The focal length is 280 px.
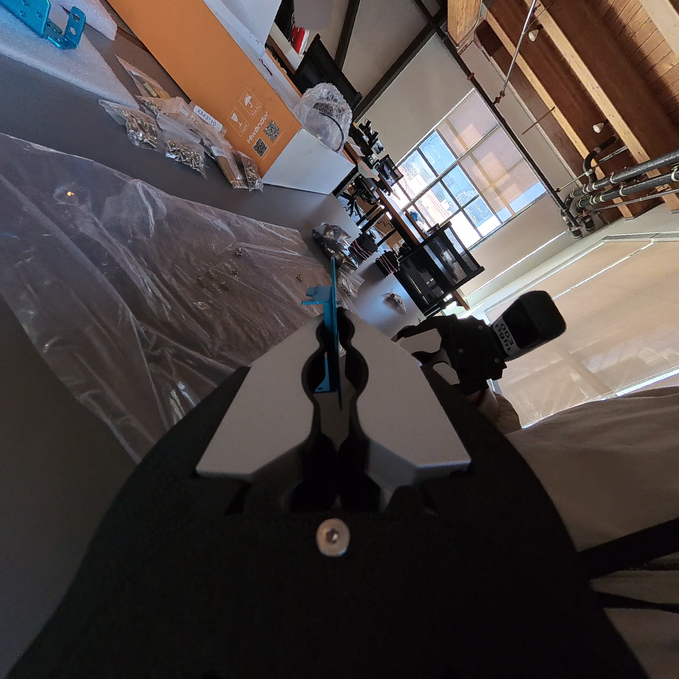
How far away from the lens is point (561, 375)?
2.50 m

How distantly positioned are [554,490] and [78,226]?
38.1cm

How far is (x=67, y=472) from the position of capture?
0.10 meters

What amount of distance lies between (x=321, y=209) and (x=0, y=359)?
1.695ft

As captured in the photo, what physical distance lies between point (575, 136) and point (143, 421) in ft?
20.42

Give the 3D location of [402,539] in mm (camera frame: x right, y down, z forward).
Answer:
(11, 35, 50)

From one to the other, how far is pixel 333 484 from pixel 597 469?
22.7 centimetres

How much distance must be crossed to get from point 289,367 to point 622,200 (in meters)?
5.87

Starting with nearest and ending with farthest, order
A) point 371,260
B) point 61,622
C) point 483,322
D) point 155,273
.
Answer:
1. point 61,622
2. point 155,273
3. point 483,322
4. point 371,260

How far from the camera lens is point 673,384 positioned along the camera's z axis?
172.7 cm

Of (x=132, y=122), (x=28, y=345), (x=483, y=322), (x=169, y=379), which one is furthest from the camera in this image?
(x=483, y=322)

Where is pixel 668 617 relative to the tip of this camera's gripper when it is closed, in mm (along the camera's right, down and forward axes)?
(185, 171, 7)

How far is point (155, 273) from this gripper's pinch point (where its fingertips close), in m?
0.12

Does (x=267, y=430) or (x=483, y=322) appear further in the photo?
(x=483, y=322)

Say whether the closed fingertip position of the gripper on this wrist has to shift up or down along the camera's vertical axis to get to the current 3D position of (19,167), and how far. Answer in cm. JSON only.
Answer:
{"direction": "up", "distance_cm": 6.4}

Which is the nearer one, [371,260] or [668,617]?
[668,617]

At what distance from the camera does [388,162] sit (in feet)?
14.11

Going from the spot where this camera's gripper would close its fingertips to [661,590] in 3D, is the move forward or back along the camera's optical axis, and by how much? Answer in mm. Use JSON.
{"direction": "forward", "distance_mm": 20}

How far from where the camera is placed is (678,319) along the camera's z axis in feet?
7.00

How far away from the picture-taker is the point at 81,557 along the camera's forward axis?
9.1 centimetres

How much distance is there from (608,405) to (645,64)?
5.09m

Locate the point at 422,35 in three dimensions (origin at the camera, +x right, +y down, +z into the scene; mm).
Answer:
(1432, -5276, 4939)

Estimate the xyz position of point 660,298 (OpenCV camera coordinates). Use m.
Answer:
(2.765, -0.355, 2.457)

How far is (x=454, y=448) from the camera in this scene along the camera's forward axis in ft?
0.23

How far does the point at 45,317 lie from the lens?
0.12 metres

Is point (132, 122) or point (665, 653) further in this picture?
point (132, 122)

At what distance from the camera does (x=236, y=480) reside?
0.06 meters
